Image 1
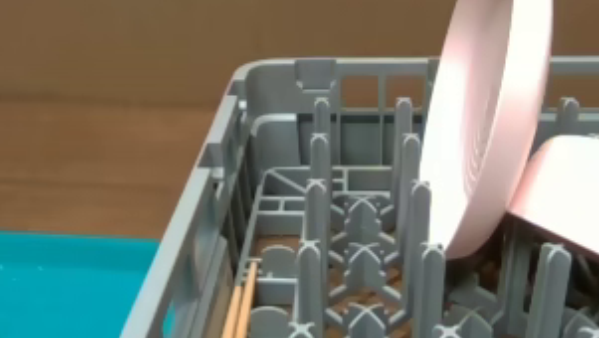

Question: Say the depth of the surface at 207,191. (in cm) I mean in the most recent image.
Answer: around 31.9 cm

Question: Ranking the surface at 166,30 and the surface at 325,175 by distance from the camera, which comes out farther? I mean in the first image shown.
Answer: the surface at 166,30

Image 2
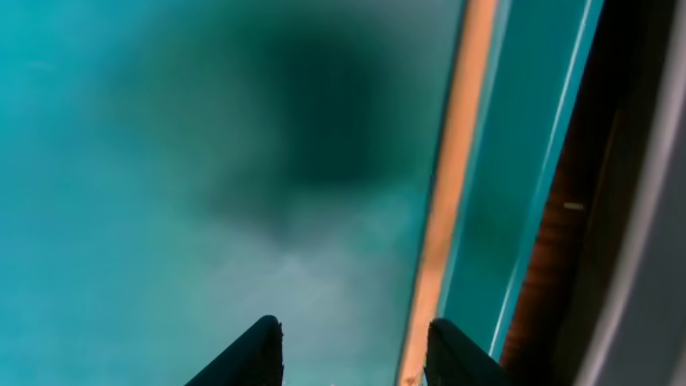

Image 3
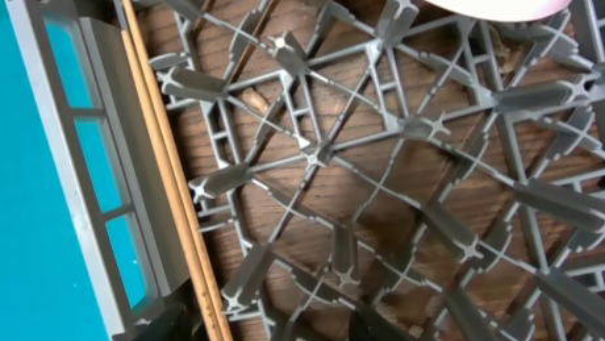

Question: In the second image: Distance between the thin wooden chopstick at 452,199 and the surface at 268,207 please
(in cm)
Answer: around 5.3 cm

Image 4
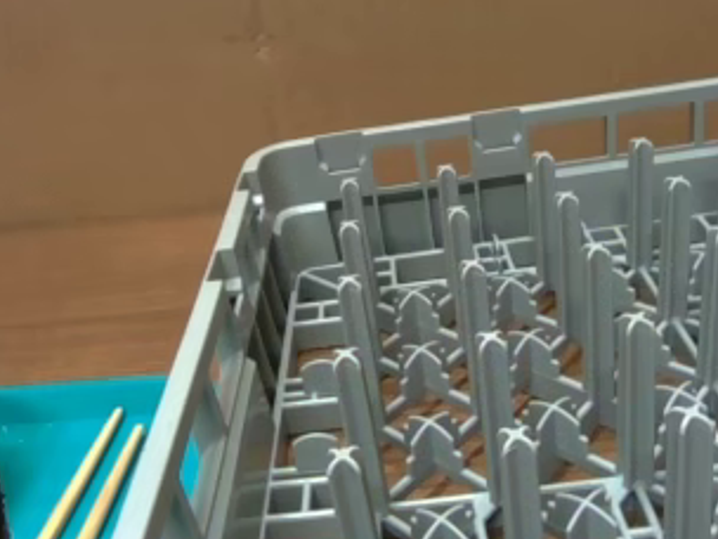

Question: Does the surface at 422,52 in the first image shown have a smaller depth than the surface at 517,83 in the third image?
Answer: no

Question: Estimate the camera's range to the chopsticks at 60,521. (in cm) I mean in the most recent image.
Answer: around 35.3 cm

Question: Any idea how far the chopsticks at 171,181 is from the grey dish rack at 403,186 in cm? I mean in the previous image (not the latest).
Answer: around 14.2 cm

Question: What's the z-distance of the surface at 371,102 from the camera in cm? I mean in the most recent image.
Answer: around 60.9 cm

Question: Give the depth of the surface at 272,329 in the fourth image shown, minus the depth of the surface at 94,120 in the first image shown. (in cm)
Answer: -21.8 cm

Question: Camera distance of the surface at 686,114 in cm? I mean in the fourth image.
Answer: around 48.7 cm

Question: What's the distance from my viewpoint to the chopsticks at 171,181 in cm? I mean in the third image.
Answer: around 25.5 cm

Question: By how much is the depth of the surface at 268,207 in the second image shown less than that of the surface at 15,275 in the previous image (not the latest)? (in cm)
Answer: 19.3 cm

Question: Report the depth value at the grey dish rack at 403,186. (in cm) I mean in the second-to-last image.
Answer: around 27.0 cm

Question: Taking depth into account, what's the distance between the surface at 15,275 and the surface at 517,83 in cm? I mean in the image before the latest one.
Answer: around 36.6 cm

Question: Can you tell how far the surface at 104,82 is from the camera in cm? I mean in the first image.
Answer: around 66.7 cm

